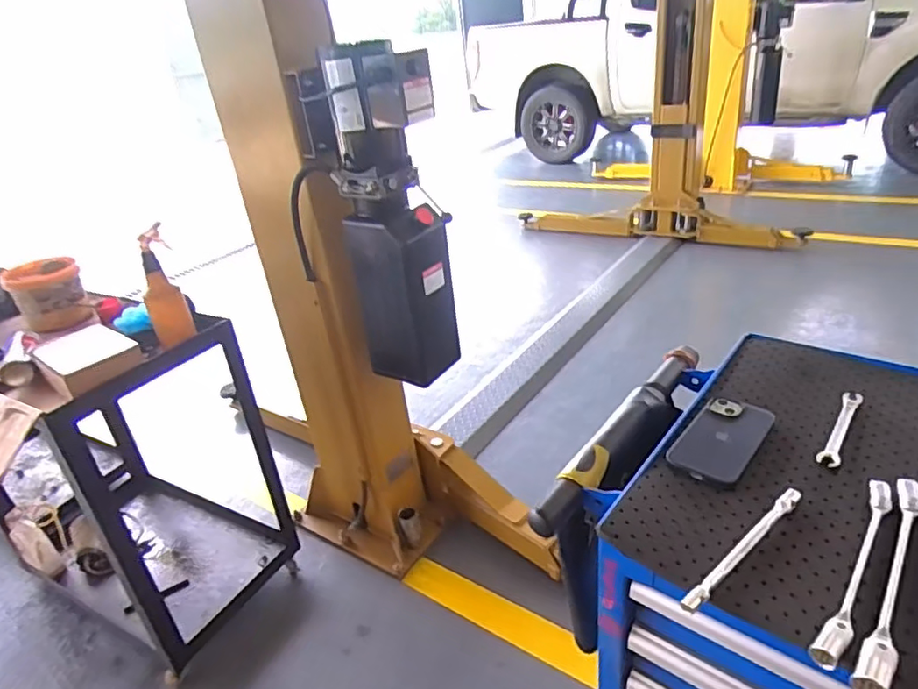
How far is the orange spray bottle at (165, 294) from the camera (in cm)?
135.1
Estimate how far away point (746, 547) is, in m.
0.54
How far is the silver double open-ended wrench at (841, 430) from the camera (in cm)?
67.1
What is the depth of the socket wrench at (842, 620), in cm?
50.9
